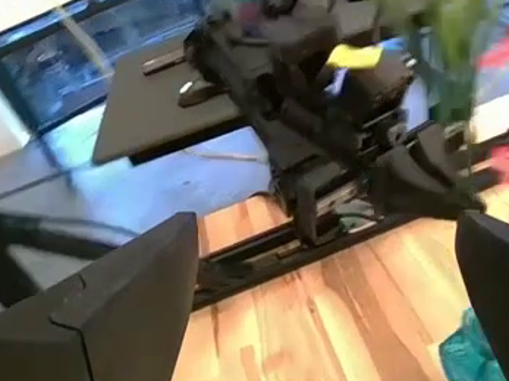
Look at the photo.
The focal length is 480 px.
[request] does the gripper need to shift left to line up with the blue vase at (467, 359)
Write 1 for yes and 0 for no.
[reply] 0
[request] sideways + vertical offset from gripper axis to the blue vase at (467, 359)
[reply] right: 0.131 meters; down: 0.236 meters
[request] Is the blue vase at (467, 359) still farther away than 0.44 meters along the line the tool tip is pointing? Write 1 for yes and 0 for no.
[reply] 0
